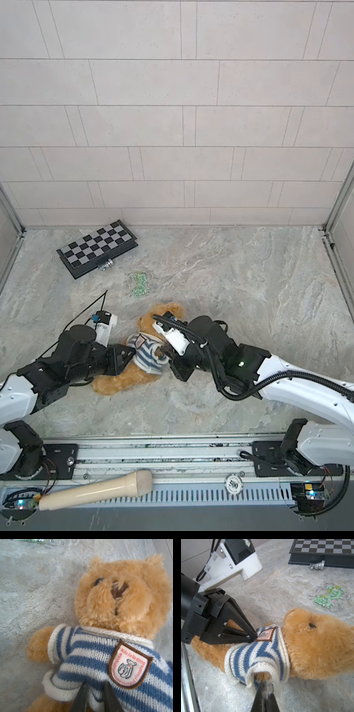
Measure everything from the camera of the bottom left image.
Q1. Is the pointing axis of your fingers within 18 millimetres of the blue-and-white striped knit sweater at 89,652?
A1. No

Q2. Give me the range from the camera to the blue-and-white striped knit sweater at 89,652.
A2. That's 91 millimetres.

